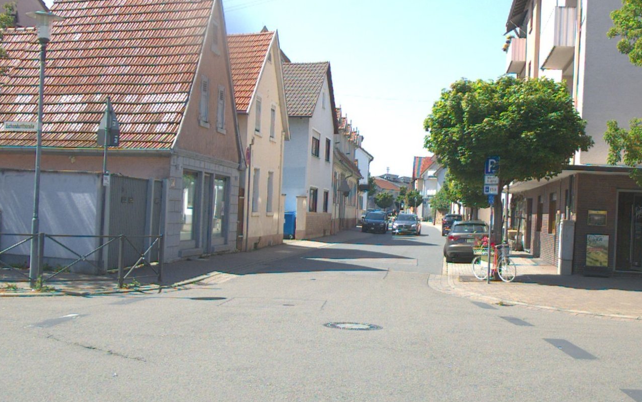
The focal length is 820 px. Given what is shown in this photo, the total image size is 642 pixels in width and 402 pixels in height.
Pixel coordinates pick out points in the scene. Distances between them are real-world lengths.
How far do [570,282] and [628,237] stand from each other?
218 inches

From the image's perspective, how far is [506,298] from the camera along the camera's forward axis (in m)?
17.1

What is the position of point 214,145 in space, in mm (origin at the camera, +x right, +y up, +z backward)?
(-3166, 1561, -24643)

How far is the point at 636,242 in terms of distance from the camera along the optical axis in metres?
24.6

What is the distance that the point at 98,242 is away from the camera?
17.0 m

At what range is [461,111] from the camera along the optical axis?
20.3 meters

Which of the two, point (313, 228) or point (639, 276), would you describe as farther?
point (313, 228)

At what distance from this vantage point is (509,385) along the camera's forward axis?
23.4 feet

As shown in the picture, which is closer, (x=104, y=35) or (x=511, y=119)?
(x=511, y=119)

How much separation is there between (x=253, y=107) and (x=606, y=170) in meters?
12.9

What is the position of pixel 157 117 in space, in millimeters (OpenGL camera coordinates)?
(-4300, 2102, -21834)

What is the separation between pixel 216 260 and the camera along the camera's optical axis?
76.9 ft

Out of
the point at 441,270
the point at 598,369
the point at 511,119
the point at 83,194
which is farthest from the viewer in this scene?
the point at 441,270

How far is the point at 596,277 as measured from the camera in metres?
21.3

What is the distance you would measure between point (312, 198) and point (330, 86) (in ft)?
21.9

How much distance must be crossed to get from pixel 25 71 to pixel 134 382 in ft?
65.7

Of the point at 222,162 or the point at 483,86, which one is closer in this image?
the point at 483,86

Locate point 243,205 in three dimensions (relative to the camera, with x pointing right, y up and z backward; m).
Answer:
(-2.65, -0.15, -28.10)

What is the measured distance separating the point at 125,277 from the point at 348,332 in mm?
8532

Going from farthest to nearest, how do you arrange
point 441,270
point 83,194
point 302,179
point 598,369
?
1. point 302,179
2. point 441,270
3. point 83,194
4. point 598,369

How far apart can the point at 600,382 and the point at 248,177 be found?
71.5ft

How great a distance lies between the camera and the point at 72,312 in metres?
11.7

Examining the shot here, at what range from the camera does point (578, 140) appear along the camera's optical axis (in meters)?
20.1
